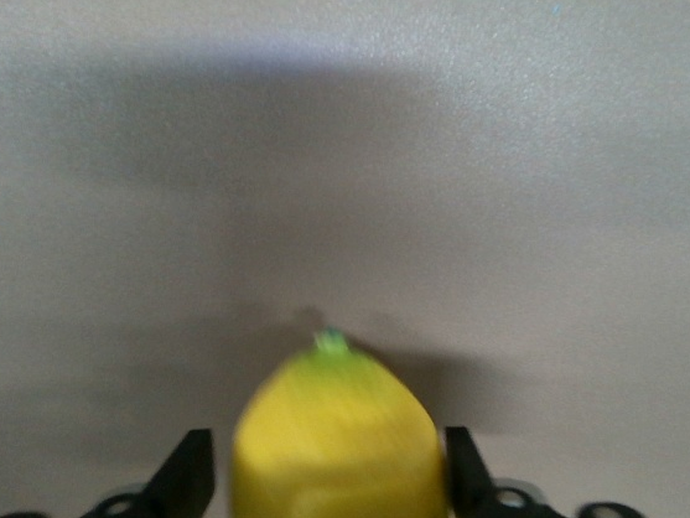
**Estimate depth: the lemon seen at (333,457). (in cm) Format: JSON**
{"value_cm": 11.9}

**camera to pixel (65,512) distance pls
(in cm) Format: JSON**
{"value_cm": 17.2}

**Distance between pixel (317,259) and the lemon seen at (333,457) please
(in cm) Format: JSON**
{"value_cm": 5.5}

**Checking: how far is pixel (15,161) from my camera right now? (in cm) Format: JSON**
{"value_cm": 13.7}

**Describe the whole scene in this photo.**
A yellow, lemon-like object with a greenish tip sits at the bottom center between two black gripper fingers. Behind it is a plain greyish surface with soft shadows and a slightly shiny area toward the top right.

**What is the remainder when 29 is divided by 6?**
The remainder is 5.

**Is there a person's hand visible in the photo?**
No, there isn't.

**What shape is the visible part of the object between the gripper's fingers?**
It is a rounded dome that narrows to a small tip at the top.

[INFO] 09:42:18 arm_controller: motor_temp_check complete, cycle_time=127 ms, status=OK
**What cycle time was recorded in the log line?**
127 ms

